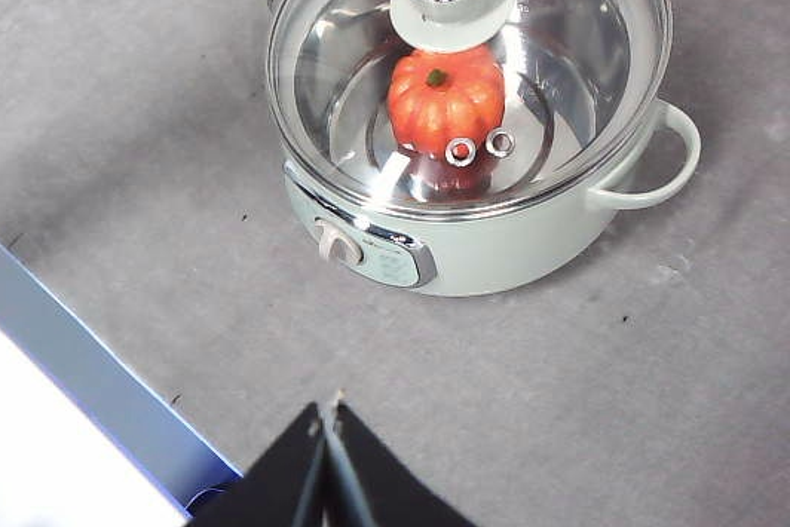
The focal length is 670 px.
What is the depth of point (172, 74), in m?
0.63
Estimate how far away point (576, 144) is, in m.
0.49
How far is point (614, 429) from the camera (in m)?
0.44
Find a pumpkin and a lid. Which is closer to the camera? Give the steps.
Pumpkin: at (440, 100), depth ≈ 43.4 cm
Lid: at (345, 42), depth ≈ 49.6 cm
Comparison: 43.4 < 49.6
Closer: pumpkin
